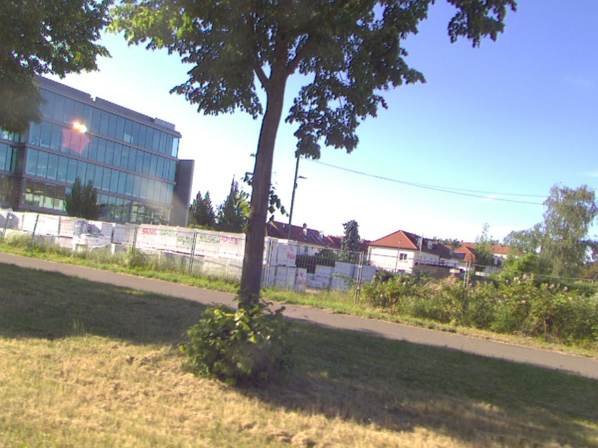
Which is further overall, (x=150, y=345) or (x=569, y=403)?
(x=150, y=345)

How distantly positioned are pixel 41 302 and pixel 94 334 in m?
3.54

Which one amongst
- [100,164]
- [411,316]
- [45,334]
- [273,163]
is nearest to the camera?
[273,163]

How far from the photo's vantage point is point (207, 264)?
21.2m

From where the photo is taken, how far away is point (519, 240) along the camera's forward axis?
5393 centimetres

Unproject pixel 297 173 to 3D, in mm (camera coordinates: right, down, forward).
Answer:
(-113, -3397, 37676)

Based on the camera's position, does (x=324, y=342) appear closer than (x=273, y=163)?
No

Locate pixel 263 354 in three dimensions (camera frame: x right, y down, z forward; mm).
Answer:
(-429, 1515, 6262)

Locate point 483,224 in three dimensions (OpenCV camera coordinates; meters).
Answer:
(11.23, 0.05, 32.77)

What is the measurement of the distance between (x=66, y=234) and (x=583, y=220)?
4528 cm

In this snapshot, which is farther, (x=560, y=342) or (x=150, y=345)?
(x=560, y=342)

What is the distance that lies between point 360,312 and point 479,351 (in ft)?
15.9

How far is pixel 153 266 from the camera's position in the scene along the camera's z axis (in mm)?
21980

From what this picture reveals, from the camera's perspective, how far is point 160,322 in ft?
34.0

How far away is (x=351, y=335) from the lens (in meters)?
11.5

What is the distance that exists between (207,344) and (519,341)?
10.2 metres

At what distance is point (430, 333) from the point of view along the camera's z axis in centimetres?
1403

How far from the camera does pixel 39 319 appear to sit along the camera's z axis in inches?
379

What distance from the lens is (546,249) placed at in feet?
163

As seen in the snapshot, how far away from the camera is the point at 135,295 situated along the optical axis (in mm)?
14198

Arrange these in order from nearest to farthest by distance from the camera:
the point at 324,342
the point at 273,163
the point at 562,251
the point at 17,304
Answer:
1. the point at 273,163
2. the point at 324,342
3. the point at 17,304
4. the point at 562,251

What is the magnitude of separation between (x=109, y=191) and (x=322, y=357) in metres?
67.4

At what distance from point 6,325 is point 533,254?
50.2 meters
